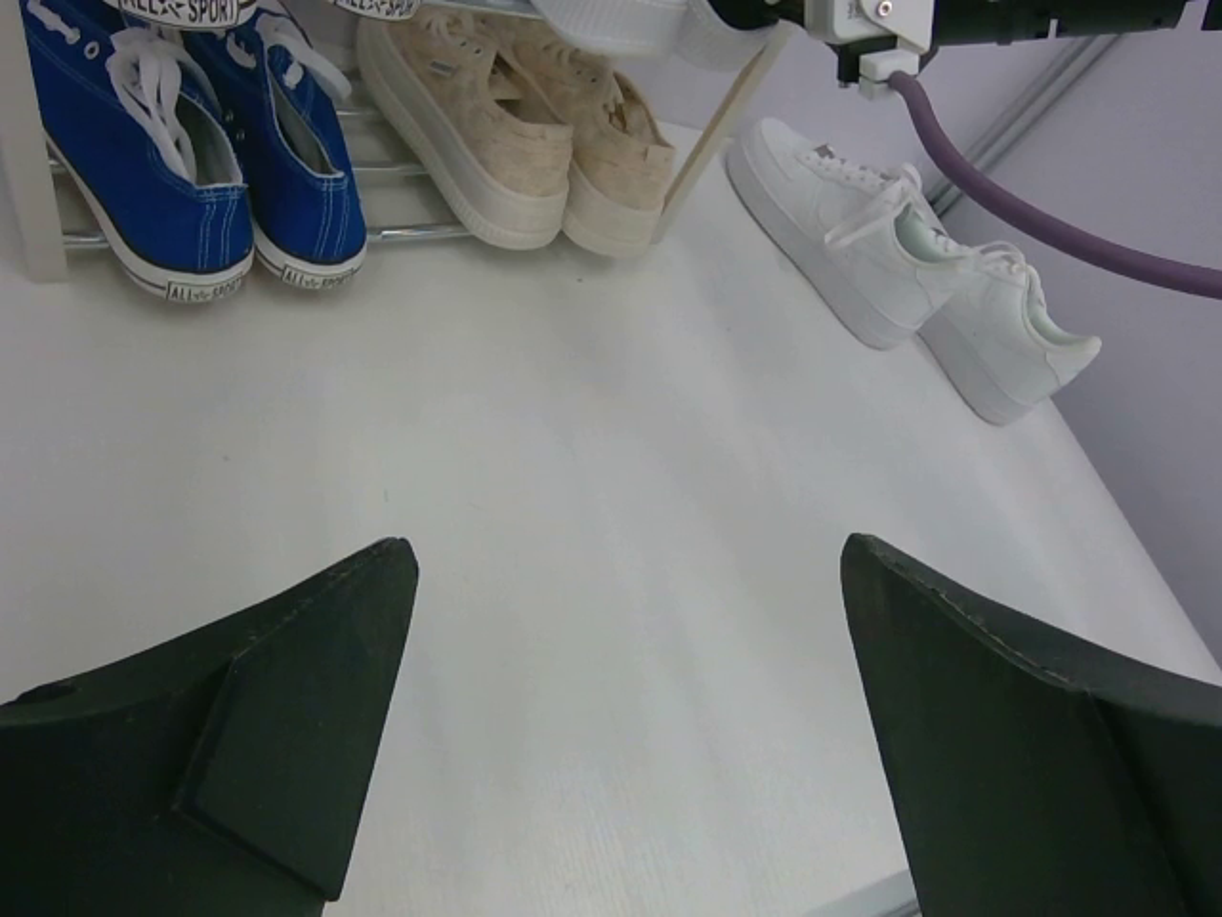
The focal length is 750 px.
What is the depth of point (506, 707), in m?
0.396
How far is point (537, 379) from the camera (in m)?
0.521
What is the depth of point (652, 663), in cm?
44.6
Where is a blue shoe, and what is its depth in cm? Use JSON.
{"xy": [125, 100], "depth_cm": 37.1}
